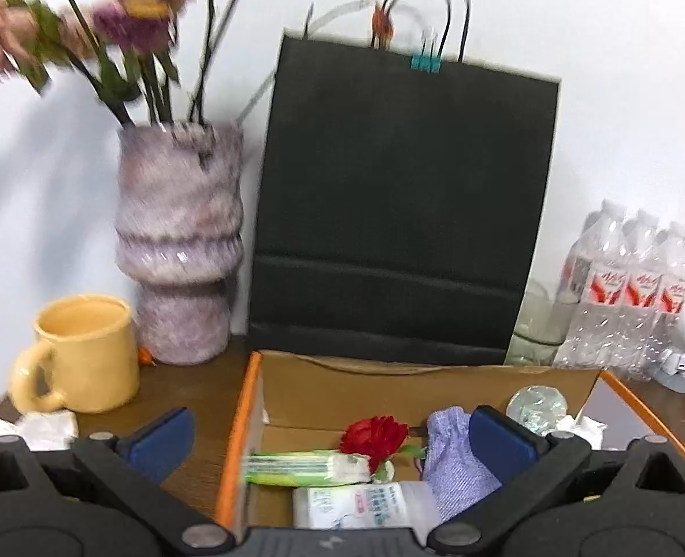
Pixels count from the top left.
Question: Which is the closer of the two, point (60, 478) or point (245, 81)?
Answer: point (60, 478)

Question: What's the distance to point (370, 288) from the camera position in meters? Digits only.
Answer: 0.390

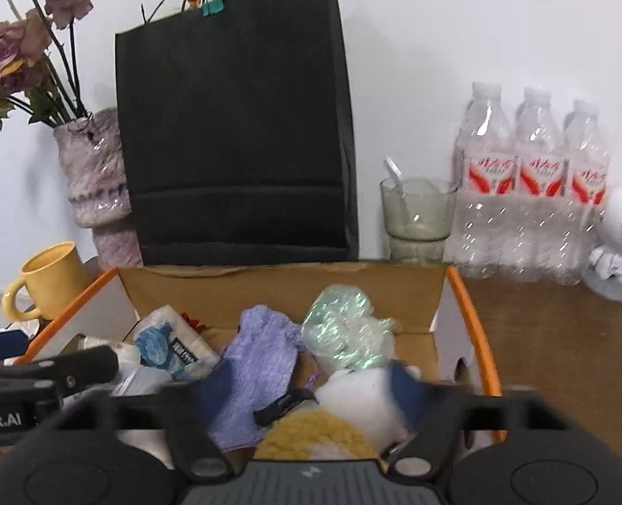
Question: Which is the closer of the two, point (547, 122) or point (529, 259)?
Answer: point (547, 122)

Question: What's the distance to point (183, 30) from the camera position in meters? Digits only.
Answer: 0.283

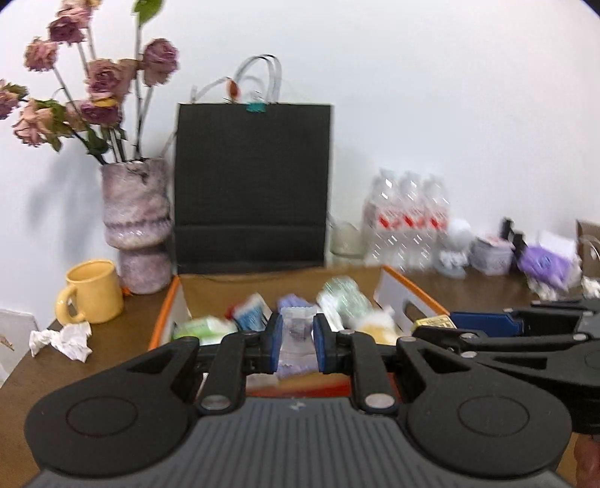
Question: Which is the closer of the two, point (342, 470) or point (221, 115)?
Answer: point (342, 470)

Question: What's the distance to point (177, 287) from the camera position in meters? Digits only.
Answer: 0.355

